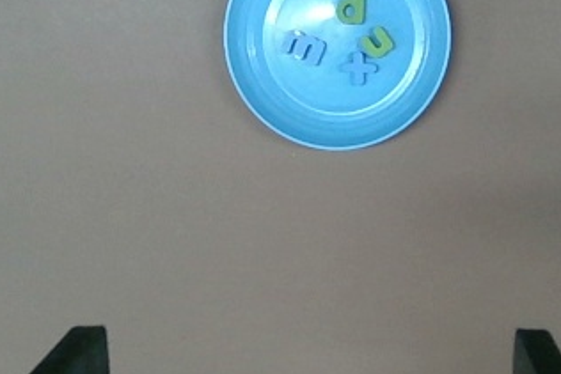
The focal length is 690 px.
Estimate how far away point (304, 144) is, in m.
0.61
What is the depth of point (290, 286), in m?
0.65
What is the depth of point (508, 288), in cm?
63.9
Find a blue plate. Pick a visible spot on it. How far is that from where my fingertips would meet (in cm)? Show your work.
Where the fingertips would meet: at (310, 368), depth ~ 16.4 cm
Blue plate: at (338, 22), depth ~ 61.8 cm
Ahead = object depth - fingertip depth = 61.8 - 16.4 = 45.4 cm
Right of the fingertips ~ -0.3 cm
Down from the fingertips ~ -14.0 cm
Distance = sqrt(ahead**2 + right**2 + down**2) = sqrt(45.4**2 + (-0.3)**2 + (-14.0)**2) = 47.5 cm
